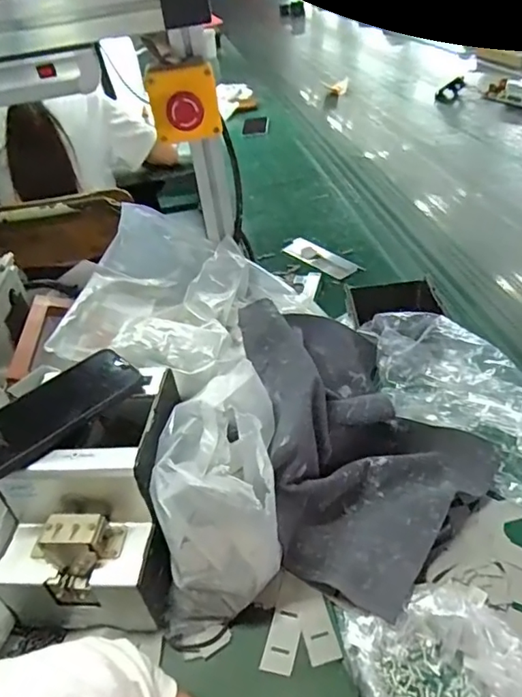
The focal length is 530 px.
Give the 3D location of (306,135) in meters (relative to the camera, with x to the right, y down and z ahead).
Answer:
(0.136, -0.639, 1.591)

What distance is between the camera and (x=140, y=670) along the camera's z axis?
0.334 metres

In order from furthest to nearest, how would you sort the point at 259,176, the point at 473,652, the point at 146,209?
the point at 259,176 > the point at 146,209 > the point at 473,652

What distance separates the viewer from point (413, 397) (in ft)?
1.953

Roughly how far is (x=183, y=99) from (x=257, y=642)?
508mm

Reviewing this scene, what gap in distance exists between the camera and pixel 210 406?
17.59 inches

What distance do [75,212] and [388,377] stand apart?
841 millimetres

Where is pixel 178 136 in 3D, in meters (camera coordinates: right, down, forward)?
(-0.090, -0.231, 0.578)

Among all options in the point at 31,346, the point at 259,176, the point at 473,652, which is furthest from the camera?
the point at 259,176

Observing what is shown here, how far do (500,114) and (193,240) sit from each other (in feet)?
4.446

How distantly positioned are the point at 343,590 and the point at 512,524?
17.7 cm

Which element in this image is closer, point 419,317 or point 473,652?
point 473,652

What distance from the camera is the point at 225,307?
24.89 inches

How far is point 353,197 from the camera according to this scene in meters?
1.149

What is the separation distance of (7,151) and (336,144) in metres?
0.866

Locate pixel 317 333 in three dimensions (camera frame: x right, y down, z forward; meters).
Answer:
(0.064, -0.017, 0.605)

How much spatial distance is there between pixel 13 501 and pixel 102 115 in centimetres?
114.3

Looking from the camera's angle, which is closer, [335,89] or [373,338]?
[373,338]

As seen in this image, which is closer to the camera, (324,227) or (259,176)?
(324,227)

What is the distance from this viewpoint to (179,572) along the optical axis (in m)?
0.423

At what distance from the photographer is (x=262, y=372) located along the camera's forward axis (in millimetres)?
535

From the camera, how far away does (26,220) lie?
1126 millimetres

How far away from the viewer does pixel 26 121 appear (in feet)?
3.939
